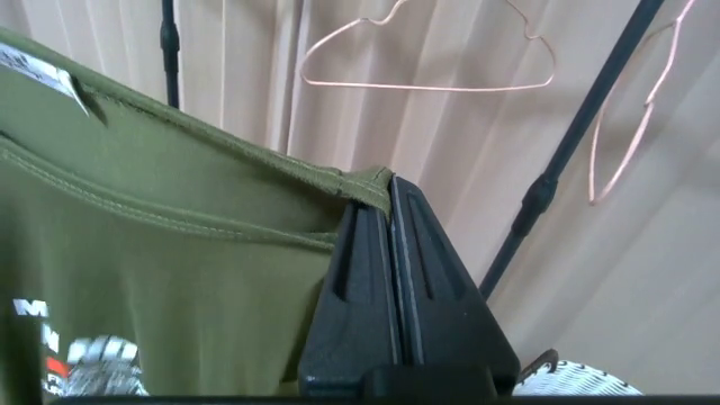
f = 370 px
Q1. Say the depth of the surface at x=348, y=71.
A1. 30.7 in

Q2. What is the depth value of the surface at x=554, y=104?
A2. 26.4 in

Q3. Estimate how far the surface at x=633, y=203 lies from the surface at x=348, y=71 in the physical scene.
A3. 25.0 in

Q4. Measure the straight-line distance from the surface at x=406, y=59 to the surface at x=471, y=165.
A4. 10.2 in

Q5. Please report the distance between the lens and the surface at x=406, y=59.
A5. 28.1 in

